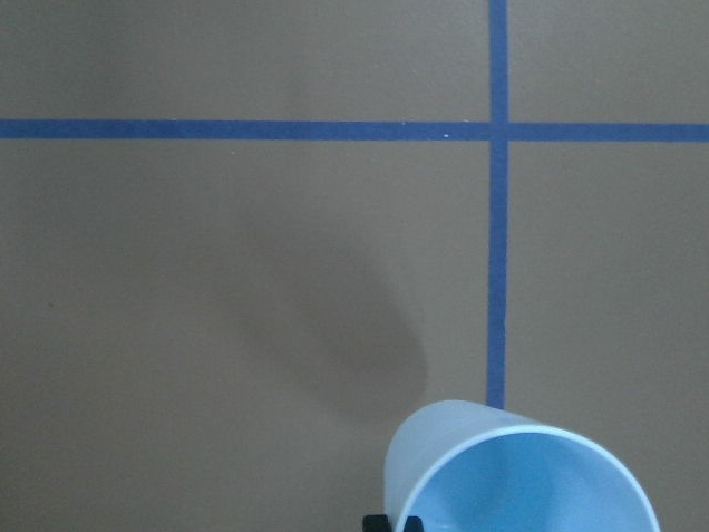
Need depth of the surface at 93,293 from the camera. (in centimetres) About 26.8 cm.
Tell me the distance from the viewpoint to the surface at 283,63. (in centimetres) It's about 27.0 cm away.
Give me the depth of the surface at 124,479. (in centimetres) The depth is 27.2 cm.
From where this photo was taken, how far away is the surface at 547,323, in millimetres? That's 281 mm.
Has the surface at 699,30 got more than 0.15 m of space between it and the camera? Yes.
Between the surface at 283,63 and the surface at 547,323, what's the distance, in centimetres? It comes to 19.8 cm.
